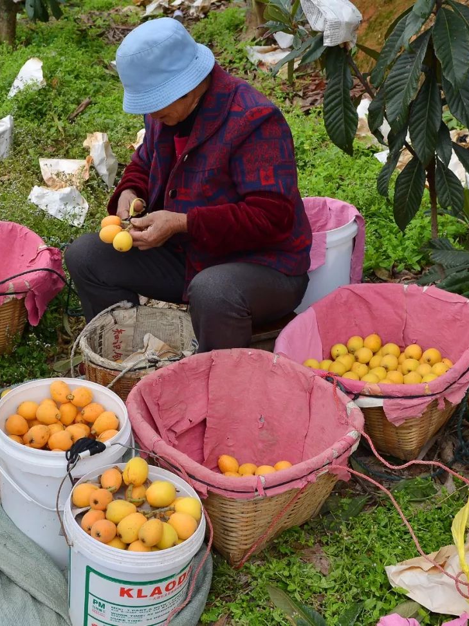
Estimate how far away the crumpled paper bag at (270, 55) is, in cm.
588.3
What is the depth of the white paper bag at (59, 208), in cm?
407.0
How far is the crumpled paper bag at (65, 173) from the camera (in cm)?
446.5
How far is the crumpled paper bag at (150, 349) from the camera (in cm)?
285.0
